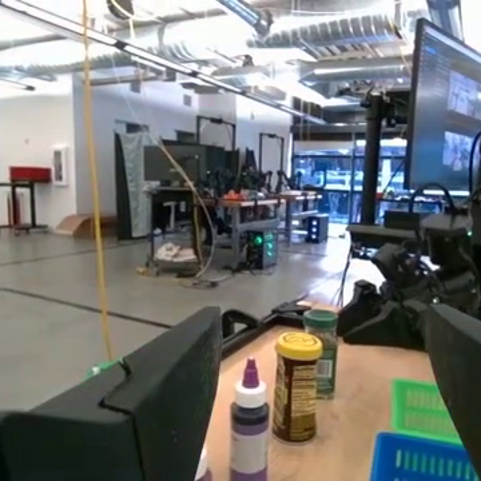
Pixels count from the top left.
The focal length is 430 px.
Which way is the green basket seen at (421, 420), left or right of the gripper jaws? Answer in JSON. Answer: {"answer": "right"}
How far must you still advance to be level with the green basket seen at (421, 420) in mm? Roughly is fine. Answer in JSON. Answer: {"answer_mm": 278}
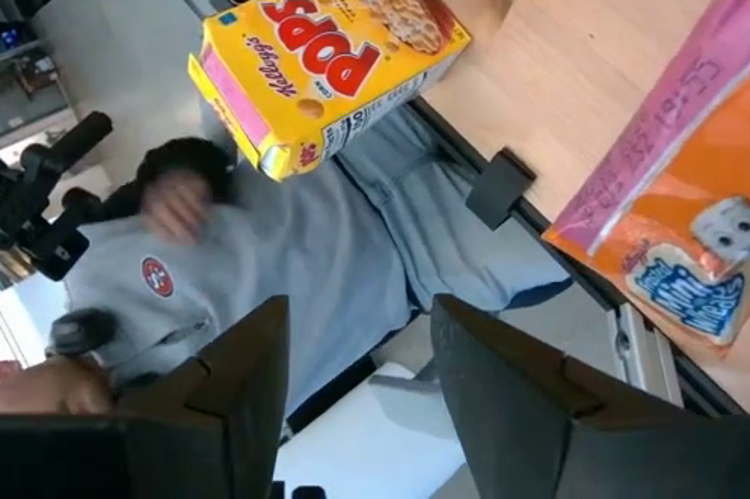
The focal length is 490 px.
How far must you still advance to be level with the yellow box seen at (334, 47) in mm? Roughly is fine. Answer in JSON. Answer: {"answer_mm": 147}
